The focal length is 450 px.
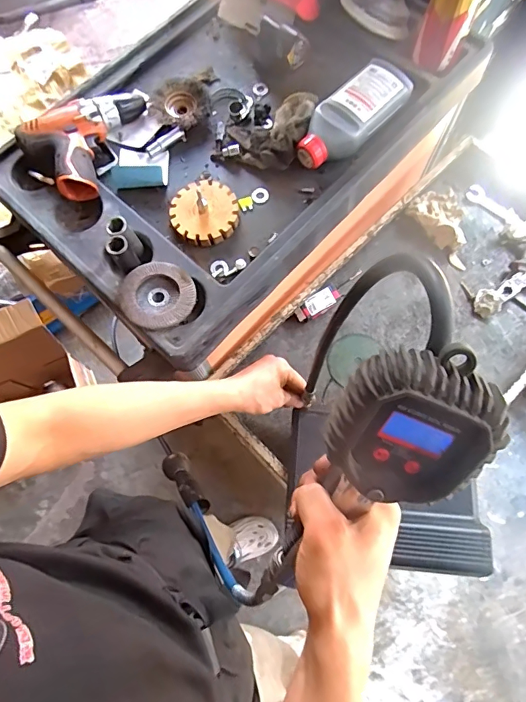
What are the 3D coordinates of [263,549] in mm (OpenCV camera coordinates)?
(1, 532, 1196)

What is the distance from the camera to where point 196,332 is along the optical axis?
0.534 m

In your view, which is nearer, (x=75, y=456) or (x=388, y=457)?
(x=388, y=457)

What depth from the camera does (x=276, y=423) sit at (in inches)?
27.30

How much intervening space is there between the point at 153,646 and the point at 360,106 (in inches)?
24.14

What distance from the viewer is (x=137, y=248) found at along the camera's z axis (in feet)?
1.860

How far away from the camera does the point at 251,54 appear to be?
0.642 meters

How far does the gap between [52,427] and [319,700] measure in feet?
0.942

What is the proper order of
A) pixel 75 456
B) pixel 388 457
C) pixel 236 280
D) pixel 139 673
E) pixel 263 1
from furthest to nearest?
pixel 263 1
pixel 236 280
pixel 75 456
pixel 139 673
pixel 388 457

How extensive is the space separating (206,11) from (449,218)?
494 millimetres

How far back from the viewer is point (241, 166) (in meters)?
0.605

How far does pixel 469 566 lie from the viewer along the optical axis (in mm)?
544

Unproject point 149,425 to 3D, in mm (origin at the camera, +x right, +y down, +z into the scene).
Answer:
(-119, 78, 467)

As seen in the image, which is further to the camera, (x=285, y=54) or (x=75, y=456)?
(x=285, y=54)

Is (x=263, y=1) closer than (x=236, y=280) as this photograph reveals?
No

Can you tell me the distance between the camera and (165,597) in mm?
379

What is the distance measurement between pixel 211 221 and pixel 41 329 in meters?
0.761

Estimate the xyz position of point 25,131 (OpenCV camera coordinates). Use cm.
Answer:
(-30.0, -27.7, 56.3)

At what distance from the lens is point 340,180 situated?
0.587 m

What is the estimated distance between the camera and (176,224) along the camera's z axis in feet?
1.891

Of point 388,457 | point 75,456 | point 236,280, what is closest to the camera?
point 388,457

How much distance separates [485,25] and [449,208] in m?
0.264

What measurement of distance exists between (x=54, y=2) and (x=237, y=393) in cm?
190.3
